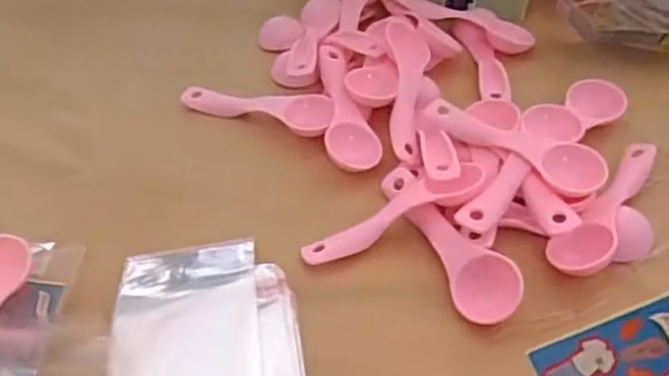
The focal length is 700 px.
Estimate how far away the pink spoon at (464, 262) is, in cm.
39.0
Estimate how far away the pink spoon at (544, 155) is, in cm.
41.2
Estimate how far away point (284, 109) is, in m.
0.46
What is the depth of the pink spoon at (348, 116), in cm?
46.1
